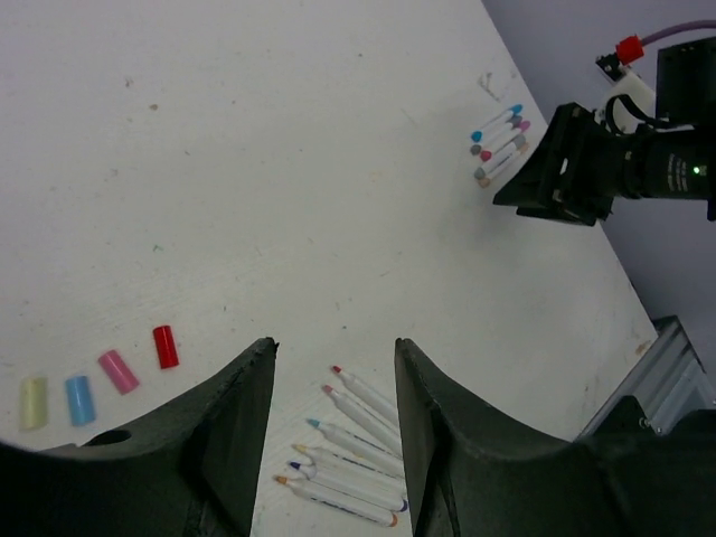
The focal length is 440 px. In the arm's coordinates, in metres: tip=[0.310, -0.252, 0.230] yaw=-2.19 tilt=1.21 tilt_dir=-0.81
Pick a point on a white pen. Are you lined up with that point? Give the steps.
White pen: at (321, 495)
Going straight down, the gripper lands at: (221, 384)
Error right in the picture ~ 0.086 m
Error up in the picture ~ -0.083 m
Picture right, in the arm's axes = (cos(yaw), sin(yaw)) = (cos(-2.19), sin(-2.19)) = (-0.580, -0.814)
Picture up, in the arm's axes = (-sin(yaw), cos(yaw)) = (0.814, -0.580)
Move = error right * picture right + error up * picture up = 0.086 * (-0.580, -0.814) + (-0.083) * (0.814, -0.580) = (-0.117, -0.022) m
Target = tip + move = (0.310, -0.252) + (-0.117, -0.022) = (0.193, -0.274) m
Distance to move = sqrt((-0.117)**2 + (-0.022)**2) = 0.119 m
Lined up (within 0.02 m)? 0.119 >= 0.02, so no
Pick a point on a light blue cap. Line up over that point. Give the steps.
Light blue cap: at (81, 403)
Going straight down, the gripper lands at: (221, 384)
Error right in the picture ~ -0.089 m
Error up in the picture ~ -0.016 m
Picture right, in the arm's axes = (cos(yaw), sin(yaw)) = (cos(-2.19), sin(-2.19)) = (-0.580, -0.814)
Picture up, in the arm's axes = (-sin(yaw), cos(yaw)) = (0.814, -0.580)
Move = error right * picture right + error up * picture up = -0.089 * (-0.580, -0.814) + (-0.016) * (0.814, -0.580) = (0.039, 0.082) m
Target = tip + move = (0.310, -0.252) + (0.039, 0.082) = (0.349, -0.170) m
Distance to move = sqrt(0.039**2 + 0.082**2) = 0.091 m
Already lined up (within 0.02 m)? 0.091 >= 0.02, so no
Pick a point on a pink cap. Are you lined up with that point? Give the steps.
Pink cap: at (110, 360)
Going straight down, the gripper lands at: (221, 384)
Error right in the picture ~ -0.078 m
Error up in the picture ~ 0.012 m
Picture right, in the arm's axes = (cos(yaw), sin(yaw)) = (cos(-2.19), sin(-2.19)) = (-0.580, -0.814)
Picture up, in the arm's axes = (-sin(yaw), cos(yaw)) = (0.814, -0.580)
Move = error right * picture right + error up * picture up = -0.078 * (-0.580, -0.814) + 0.012 * (0.814, -0.580) = (0.055, 0.057) m
Target = tip + move = (0.310, -0.252) + (0.055, 0.057) = (0.365, -0.195) m
Distance to move = sqrt(0.055**2 + 0.057**2) = 0.079 m
Lined up (within 0.02 m)? 0.079 >= 0.02, so no
